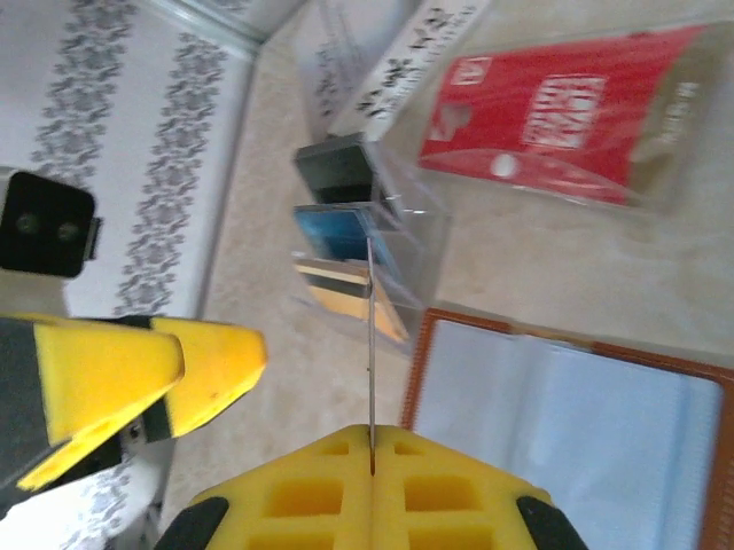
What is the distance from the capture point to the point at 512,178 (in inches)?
9.31

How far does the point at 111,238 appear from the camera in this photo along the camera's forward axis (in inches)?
24.50

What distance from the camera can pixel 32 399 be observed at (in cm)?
12.4

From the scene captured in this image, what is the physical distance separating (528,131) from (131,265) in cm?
58.5

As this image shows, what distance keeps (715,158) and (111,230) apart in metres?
0.665

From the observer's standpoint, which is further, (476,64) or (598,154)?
(476,64)

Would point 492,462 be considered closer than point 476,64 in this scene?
Yes

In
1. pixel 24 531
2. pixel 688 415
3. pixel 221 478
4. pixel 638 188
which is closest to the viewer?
pixel 688 415

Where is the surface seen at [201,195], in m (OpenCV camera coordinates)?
(-0.255, -0.130, 0.692)

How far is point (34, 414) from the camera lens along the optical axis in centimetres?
12.3

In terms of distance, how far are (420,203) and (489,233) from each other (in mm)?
45

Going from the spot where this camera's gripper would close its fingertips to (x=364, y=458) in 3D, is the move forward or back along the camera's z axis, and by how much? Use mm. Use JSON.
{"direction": "back", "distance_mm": 18}

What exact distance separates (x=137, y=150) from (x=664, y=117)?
65.0cm

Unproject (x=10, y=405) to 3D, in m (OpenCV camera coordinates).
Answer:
(-0.100, 0.035, 0.125)

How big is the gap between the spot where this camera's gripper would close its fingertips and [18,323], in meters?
0.109

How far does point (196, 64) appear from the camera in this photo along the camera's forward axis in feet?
2.235

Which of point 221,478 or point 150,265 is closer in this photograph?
point 221,478

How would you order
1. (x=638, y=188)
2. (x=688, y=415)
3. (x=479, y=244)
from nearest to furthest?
(x=688, y=415), (x=638, y=188), (x=479, y=244)

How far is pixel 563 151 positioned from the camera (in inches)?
8.44

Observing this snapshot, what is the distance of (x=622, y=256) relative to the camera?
0.192m

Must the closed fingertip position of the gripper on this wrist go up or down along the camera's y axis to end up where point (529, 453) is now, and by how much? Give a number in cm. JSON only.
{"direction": "down", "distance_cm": 4.1}

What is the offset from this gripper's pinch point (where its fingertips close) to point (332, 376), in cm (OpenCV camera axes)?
(-2.8, 3.9, 25.6)

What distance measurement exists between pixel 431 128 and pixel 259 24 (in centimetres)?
52.1

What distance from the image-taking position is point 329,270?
0.287 meters

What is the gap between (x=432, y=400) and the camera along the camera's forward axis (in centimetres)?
25.3

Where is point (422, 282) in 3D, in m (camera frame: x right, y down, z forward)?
(0.035, 0.002, 0.284)

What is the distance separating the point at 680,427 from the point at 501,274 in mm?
108
